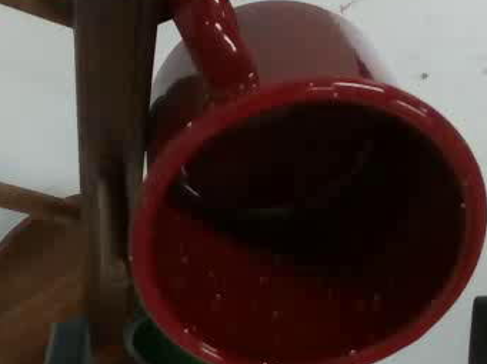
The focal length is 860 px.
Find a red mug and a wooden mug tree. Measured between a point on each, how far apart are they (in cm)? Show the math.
Red mug: at (310, 220), depth ≈ 34.7 cm
Wooden mug tree: at (59, 267), depth ≈ 47.7 cm
Offset in the image plane ≈ 11.5 cm
Depth offset = 47.7 - 34.7 = 13.0 cm
Total distance = √(offset in the image plane² + depth offset²) = √(11.5² + 13.0²) = 17.4 cm
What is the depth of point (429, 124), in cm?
24.9
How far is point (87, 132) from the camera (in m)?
0.30
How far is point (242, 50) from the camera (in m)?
0.25
